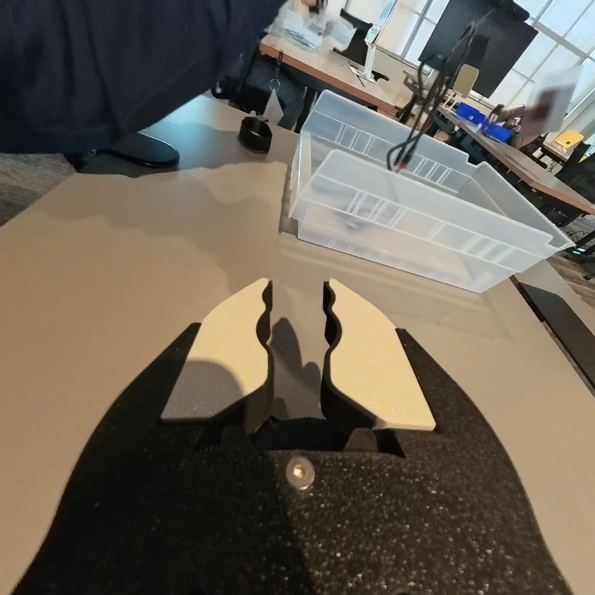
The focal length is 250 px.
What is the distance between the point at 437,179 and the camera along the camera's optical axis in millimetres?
411

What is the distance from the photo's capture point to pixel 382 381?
7.4cm

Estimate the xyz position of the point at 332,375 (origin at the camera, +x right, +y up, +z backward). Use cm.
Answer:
(1.1, -2.3, -7.5)

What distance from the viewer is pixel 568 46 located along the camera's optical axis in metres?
4.879

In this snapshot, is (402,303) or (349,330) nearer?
(349,330)

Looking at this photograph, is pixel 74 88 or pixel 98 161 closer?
pixel 74 88

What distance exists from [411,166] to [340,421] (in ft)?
1.445

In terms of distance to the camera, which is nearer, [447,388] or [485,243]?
[447,388]

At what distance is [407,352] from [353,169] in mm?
181

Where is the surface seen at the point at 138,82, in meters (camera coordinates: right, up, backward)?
(-0.126, 0.170, -0.198)

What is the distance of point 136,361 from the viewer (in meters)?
0.154

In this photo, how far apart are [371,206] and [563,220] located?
3.501 m

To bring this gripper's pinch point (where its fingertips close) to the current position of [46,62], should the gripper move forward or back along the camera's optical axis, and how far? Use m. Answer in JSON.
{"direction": "forward", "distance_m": 0.023}

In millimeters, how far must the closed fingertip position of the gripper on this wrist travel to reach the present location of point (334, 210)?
134

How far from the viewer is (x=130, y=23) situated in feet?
0.574

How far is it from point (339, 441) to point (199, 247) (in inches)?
7.63

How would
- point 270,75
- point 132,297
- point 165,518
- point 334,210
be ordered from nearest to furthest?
point 165,518 → point 132,297 → point 334,210 → point 270,75

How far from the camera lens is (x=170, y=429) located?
6.0 centimetres

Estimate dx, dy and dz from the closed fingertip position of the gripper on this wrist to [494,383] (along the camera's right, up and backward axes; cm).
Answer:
(19.2, -9.3, -10.0)

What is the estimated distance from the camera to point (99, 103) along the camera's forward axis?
0.196 meters

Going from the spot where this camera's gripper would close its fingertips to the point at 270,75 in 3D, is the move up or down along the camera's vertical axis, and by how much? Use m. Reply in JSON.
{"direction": "up", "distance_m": 1.349}

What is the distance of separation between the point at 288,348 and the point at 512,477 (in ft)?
0.489

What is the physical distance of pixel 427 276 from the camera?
321 mm

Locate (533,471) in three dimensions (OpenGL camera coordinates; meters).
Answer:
(0.187, -0.138, -0.197)

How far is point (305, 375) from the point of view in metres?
0.184

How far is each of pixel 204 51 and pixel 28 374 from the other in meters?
0.263

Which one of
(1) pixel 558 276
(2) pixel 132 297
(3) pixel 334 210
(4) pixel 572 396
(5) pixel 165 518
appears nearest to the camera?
(5) pixel 165 518
